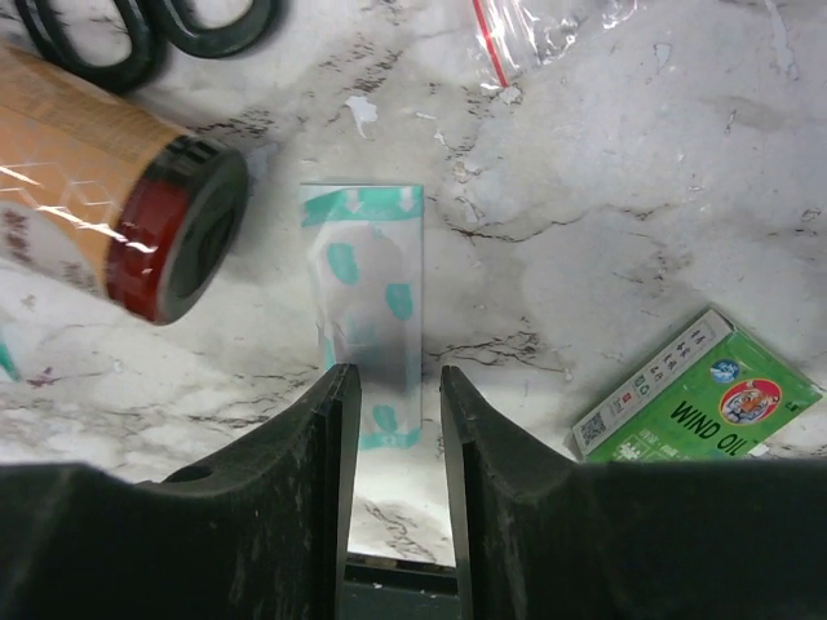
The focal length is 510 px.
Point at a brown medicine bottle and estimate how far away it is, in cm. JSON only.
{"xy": [122, 206], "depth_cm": 9.7}
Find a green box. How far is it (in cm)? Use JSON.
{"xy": [713, 394], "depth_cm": 12.9}
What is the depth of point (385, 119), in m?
0.123
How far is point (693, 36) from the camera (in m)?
0.106
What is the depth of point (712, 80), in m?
0.110
